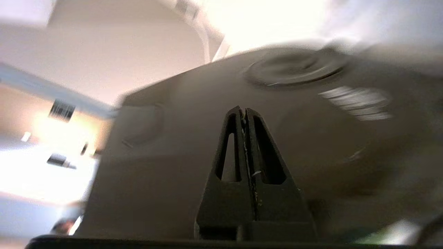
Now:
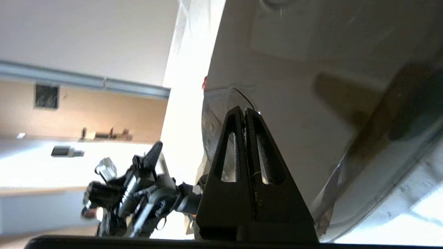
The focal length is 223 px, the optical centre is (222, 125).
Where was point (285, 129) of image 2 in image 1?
out of view
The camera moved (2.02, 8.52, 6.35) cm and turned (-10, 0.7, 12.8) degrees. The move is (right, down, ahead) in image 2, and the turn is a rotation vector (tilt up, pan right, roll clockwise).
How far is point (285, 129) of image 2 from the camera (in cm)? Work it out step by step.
In image 1: out of view, so can't triangulate
Depth by eye ≈ 18.3 cm
